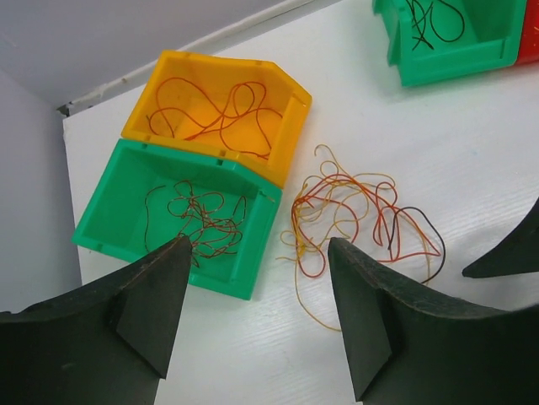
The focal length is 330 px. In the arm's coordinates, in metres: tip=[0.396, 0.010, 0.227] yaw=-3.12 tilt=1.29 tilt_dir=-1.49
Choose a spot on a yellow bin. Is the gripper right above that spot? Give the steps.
Yellow bin: pixel (238, 110)
Going straight down, the gripper lands at: (308, 299)
Error right in the picture ≈ -0.077 m
Error up in the picture ≈ 0.236 m
Picture right, in the arm's axes = (cos(yaw), sin(yaw)) = (cos(-3.12), sin(-3.12)) = (-1.000, -0.022)
Picture up, in the arm's axes = (-sin(yaw), cos(yaw)) = (0.022, -1.000)
Move = error right · picture right + error up · picture up = -0.077 · (-1.000, -0.022) + 0.236 · (0.022, -1.000) = (0.082, -0.234) m
Goal = tip + move = (0.396, 0.010) + (0.082, -0.234) = (0.478, -0.224) m
Distance to move = √(0.082² + (-0.234)²) = 0.248 m
Lined up (within 0.02 m)? 0.248 ≥ 0.02, so no
